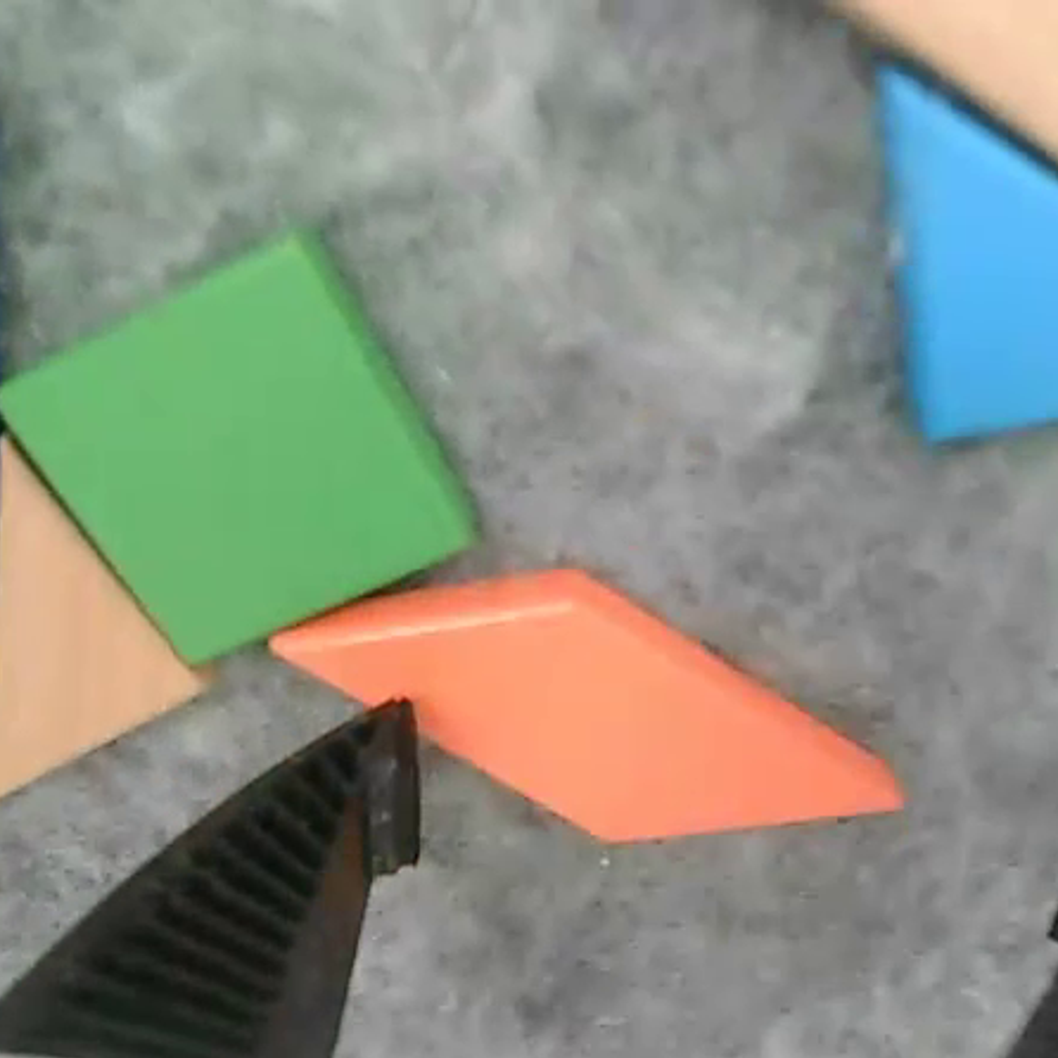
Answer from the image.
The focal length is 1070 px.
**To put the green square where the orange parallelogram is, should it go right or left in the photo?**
right

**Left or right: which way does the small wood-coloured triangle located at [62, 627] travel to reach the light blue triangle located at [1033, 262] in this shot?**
right

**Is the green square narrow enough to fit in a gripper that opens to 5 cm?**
yes

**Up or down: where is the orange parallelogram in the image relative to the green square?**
down

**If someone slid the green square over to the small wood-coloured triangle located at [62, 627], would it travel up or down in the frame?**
down

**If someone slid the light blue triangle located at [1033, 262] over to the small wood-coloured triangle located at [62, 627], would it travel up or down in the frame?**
down

